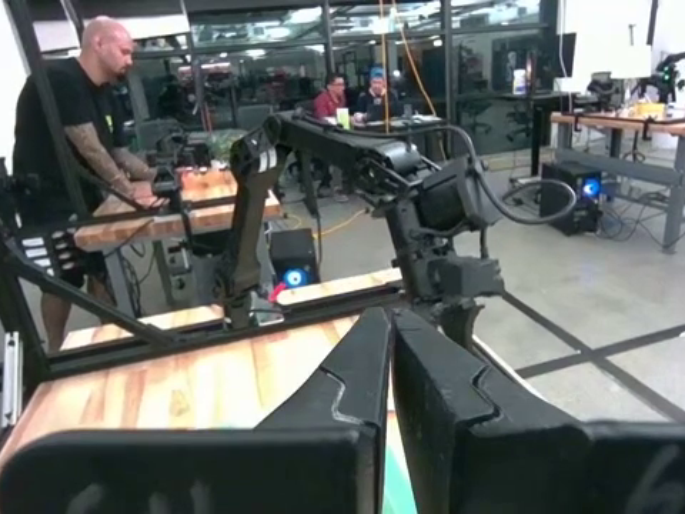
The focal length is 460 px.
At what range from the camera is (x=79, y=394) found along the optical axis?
0.787m

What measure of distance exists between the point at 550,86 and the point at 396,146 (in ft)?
12.927

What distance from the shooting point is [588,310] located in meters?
2.497

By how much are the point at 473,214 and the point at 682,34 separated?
4.174 m

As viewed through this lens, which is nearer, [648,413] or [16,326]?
[16,326]

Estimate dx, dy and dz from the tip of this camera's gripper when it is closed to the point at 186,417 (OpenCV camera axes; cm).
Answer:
(-24.8, 22.4, 59.7)

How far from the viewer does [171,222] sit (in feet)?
5.778

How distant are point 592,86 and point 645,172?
2.665 feet

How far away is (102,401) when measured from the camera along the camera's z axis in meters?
0.765

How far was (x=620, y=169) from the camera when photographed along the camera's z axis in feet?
10.772

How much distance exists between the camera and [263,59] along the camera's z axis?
15.089ft

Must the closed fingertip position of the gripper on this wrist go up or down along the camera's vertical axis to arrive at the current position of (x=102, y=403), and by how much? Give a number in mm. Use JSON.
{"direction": "down", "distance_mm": 220}

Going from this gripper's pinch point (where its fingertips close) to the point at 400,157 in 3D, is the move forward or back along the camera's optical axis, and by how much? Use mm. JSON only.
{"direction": "forward", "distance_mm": 421}

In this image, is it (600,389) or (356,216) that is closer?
(600,389)

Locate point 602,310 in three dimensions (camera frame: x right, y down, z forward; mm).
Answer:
(1411, 289, 2483)

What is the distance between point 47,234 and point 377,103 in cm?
357.5

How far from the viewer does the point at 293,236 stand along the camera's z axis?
106.09 inches

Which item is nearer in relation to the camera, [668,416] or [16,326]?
[16,326]

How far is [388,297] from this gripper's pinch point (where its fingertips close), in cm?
88.4

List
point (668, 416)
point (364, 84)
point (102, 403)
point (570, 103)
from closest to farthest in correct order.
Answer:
point (102, 403) → point (668, 416) → point (570, 103) → point (364, 84)

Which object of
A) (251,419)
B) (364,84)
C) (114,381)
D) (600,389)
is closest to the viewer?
(251,419)

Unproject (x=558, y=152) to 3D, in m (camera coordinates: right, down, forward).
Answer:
(1.727, -0.838, 3.664)

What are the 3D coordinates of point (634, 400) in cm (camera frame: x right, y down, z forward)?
(116.6, 57.3, 182.6)

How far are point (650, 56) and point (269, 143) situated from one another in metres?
3.474

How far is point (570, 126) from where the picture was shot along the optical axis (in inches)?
140.64

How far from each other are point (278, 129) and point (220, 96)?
4323 millimetres

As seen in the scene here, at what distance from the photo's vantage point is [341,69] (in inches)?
185.14
